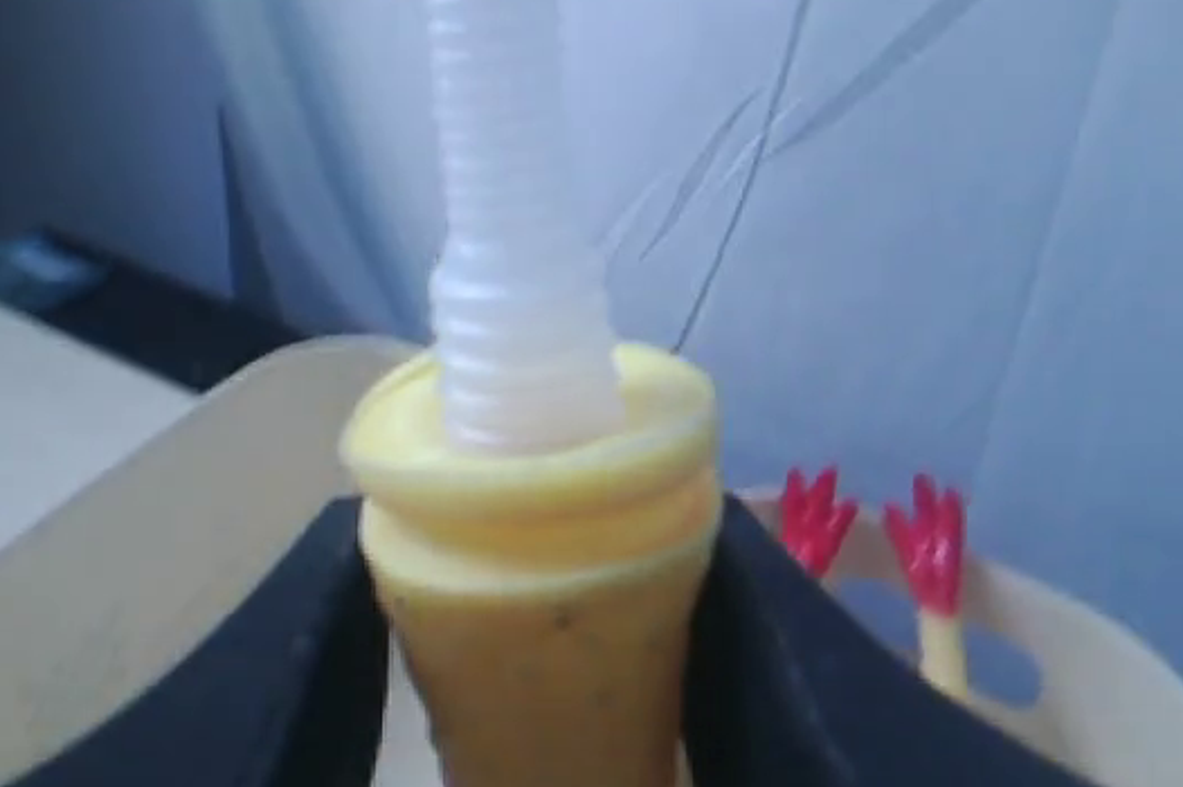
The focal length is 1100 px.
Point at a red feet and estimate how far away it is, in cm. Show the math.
Location: (927, 540)
Endpoints: (924, 475), (924, 608)
Size in the image = 608 - 475 = 133 px
Real size ≈ 4.7 cm
Distance = focal length × real size / size in the image = 1100 × 4.7 / 133 = 38.9 cm
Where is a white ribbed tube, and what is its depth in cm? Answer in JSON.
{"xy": [518, 286], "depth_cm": 8.9}
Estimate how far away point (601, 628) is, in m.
0.091
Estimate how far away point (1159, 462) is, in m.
0.542
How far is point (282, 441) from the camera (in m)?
0.481
